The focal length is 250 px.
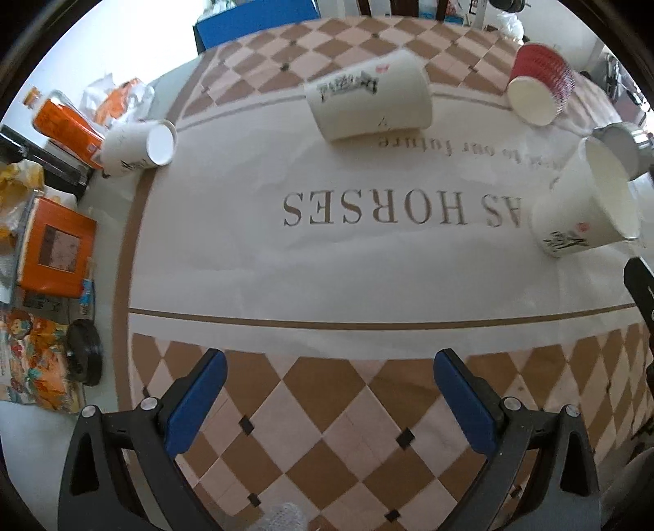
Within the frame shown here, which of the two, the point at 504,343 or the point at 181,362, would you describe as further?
the point at 181,362

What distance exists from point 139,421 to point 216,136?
26.4 cm

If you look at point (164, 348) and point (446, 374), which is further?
point (164, 348)

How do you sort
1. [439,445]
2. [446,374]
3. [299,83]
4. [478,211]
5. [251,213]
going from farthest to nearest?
[299,83]
[251,213]
[478,211]
[439,445]
[446,374]

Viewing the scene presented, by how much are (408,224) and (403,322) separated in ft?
0.226

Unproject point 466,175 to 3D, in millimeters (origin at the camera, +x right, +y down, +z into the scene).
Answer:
(112, -83, 171)

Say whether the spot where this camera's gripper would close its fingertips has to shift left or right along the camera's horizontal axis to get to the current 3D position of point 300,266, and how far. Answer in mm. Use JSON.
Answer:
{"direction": "left", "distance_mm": 20}

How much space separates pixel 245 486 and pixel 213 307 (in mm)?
160

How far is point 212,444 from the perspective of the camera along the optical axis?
0.162 meters

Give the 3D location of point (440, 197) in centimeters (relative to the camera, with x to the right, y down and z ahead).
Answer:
(8.4, -6.1, 17.1)

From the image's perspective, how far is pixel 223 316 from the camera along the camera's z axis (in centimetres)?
18.0

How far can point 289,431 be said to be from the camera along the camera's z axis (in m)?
0.157

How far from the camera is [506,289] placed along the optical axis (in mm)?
152

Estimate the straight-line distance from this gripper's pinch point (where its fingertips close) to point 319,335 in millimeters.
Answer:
37

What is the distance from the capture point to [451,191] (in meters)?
0.171

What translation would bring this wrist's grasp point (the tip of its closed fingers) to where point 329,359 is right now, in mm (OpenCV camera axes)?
(0, 20, 32)

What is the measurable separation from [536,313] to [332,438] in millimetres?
180

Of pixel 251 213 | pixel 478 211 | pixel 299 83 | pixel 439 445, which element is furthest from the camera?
pixel 299 83

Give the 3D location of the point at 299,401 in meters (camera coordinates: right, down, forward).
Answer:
(-0.021, 0.087, 0.160)

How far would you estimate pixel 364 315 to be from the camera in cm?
16.5

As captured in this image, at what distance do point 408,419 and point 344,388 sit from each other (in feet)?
0.167

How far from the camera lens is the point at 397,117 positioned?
15.1 centimetres

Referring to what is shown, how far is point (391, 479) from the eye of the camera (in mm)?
138

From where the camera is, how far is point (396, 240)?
17.1 centimetres

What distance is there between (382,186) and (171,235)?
19.4cm

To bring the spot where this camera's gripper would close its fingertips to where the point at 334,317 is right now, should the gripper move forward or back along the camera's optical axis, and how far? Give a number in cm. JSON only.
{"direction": "forward", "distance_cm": 3.7}
